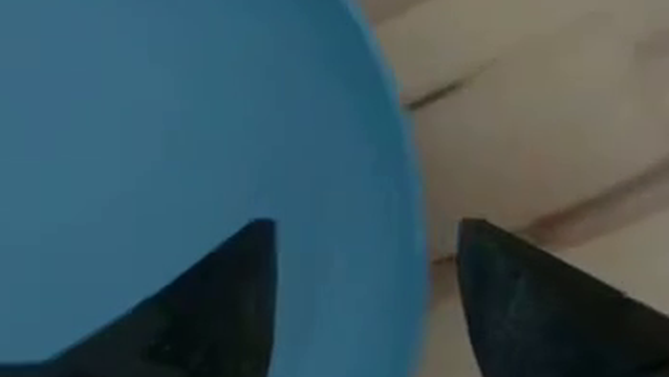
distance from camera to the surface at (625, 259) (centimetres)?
From where the picture was taken, the surface at (625, 259) is about 14.5cm away.
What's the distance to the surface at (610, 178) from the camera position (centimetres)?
By my estimate, the surface at (610, 178) is 14.5cm from the camera.
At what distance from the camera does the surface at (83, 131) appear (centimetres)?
The surface at (83, 131) has a depth from the camera of 13.9cm.
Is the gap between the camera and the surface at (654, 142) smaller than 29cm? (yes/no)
yes
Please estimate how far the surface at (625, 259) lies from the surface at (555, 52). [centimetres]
The distance from the surface at (625, 259) to the surface at (555, 52) is 5.0cm.
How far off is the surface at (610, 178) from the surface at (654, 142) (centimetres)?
In the real scene, the surface at (654, 142) and the surface at (610, 178) are separated by 1.3cm, point to point.
